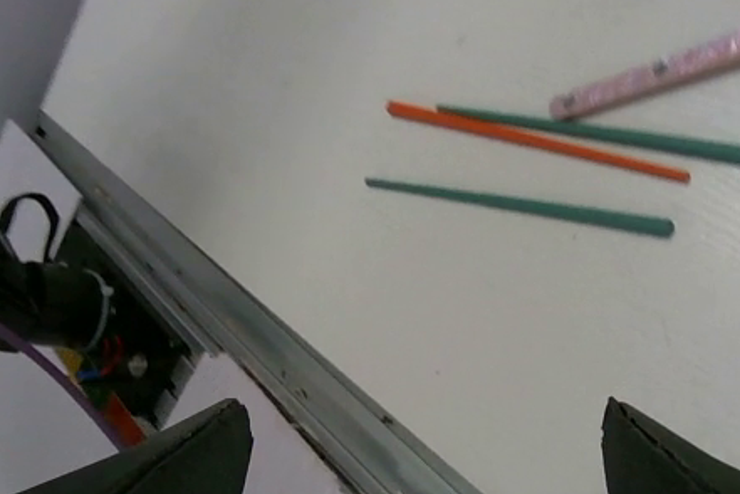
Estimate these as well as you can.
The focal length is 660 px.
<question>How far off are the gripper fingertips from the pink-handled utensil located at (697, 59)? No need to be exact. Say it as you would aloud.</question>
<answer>two hundred thirty-seven millimetres</answer>
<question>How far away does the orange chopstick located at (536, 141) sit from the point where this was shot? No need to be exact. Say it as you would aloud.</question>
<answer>three hundred thirty-eight millimetres</answer>
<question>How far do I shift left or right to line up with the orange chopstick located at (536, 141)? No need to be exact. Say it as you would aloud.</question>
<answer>right by forty-seven millimetres</answer>
